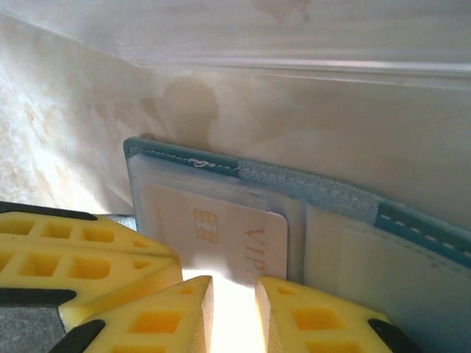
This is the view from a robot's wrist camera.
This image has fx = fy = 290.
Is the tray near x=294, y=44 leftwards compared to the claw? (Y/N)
N

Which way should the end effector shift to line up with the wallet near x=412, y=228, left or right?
Right

